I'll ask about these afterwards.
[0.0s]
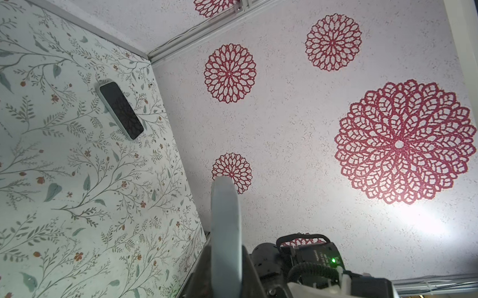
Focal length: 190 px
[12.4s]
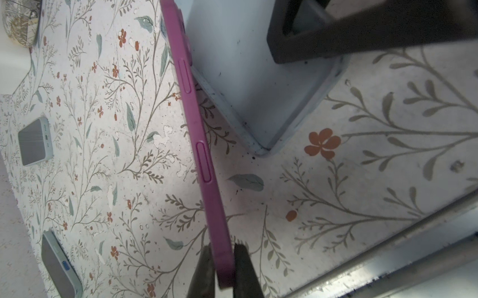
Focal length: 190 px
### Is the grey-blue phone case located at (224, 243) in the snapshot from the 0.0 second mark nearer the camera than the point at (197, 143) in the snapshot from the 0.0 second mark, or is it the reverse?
grey-blue phone case located at (224, 243) in the snapshot from the 0.0 second mark

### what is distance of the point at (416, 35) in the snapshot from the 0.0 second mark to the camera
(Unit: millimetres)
620

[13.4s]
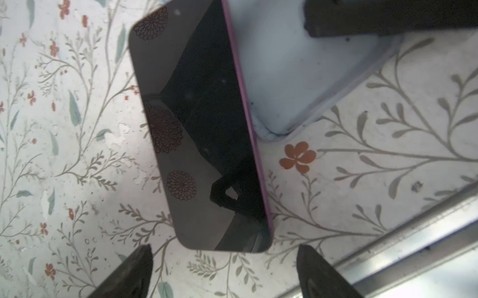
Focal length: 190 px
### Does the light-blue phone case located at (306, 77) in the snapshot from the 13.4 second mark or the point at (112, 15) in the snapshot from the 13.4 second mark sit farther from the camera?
point at (112, 15) in the snapshot from the 13.4 second mark

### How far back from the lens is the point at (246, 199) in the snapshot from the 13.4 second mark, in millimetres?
115

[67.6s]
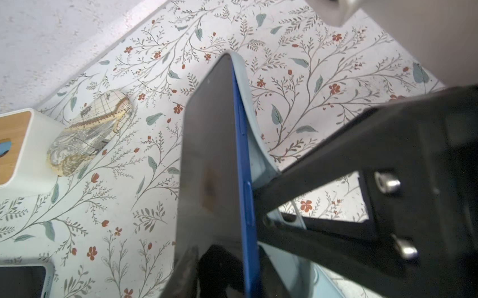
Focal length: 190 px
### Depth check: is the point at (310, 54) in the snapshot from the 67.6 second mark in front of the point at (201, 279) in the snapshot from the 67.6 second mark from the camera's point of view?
no

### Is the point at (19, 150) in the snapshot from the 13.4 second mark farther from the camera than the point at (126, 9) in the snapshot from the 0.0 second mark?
no

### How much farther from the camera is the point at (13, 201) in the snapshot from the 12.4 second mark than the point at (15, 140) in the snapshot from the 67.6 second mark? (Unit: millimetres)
276

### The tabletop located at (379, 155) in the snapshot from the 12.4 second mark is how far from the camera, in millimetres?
106

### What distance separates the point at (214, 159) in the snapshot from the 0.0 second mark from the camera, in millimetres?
789

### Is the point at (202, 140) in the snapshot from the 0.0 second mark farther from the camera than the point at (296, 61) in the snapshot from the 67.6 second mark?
yes

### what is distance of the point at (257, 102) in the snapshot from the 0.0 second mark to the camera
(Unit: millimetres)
729

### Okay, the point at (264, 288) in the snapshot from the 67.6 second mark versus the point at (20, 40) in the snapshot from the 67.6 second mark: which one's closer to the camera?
point at (264, 288) in the snapshot from the 67.6 second mark

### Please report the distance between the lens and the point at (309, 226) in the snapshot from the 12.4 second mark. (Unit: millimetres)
126

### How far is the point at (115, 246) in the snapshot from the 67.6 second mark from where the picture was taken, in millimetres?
254

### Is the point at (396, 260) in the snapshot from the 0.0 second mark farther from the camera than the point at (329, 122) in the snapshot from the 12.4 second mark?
yes

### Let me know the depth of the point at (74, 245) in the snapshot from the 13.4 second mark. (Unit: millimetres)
183

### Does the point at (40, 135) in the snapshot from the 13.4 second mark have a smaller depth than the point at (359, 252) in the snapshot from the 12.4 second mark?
no

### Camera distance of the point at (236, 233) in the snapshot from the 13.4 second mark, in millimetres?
121

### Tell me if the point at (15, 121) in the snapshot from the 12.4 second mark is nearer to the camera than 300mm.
no

